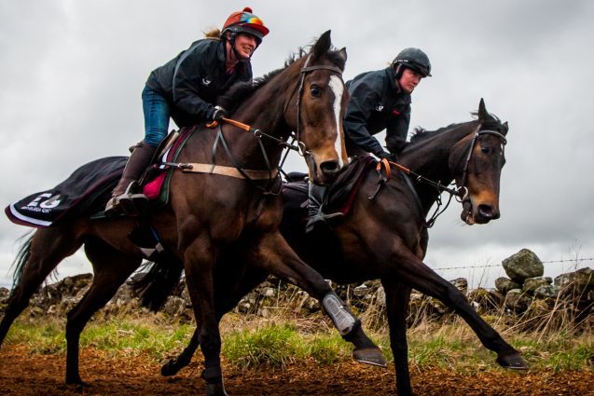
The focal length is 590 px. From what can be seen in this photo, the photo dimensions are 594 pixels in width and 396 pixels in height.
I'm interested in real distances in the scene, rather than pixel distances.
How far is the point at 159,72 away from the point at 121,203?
1.27 m

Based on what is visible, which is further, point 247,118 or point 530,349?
point 530,349

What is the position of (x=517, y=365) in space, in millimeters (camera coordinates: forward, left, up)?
(4046, -1501, -1142)

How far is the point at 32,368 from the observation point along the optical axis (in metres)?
6.56

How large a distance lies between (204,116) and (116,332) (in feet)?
15.9

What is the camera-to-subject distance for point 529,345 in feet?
21.8

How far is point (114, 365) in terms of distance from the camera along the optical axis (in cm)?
690

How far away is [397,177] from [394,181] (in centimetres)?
7

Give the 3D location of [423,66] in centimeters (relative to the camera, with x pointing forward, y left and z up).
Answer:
(562, -121, 126)

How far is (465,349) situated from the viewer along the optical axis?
22.2 ft

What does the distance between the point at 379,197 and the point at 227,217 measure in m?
1.44

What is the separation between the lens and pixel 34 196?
5.87 metres

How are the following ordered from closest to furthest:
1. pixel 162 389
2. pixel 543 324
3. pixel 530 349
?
pixel 162 389
pixel 530 349
pixel 543 324

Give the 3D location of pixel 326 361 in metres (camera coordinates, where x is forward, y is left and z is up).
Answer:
(6.50, -0.33, -1.77)

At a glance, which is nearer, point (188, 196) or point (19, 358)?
point (188, 196)

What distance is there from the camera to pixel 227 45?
16.6ft

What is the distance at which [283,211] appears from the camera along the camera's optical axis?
197 inches

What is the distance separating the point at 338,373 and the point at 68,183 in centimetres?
332

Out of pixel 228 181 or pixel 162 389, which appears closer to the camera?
pixel 228 181

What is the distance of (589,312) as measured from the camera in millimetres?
7942

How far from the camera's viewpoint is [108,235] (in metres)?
5.48

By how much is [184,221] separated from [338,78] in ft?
5.10

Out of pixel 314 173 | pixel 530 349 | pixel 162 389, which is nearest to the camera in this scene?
pixel 314 173
